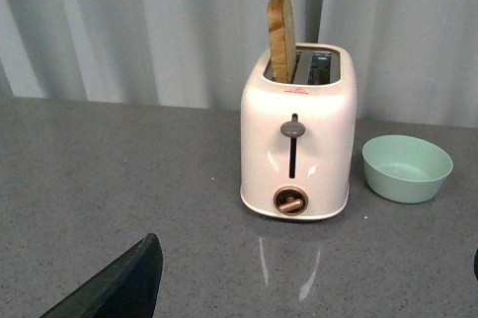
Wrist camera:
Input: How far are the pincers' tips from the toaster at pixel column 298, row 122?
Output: 29.5 centimetres
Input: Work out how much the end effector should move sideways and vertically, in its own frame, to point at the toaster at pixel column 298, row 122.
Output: right by 1.0 centimetres / down by 8.7 centimetres
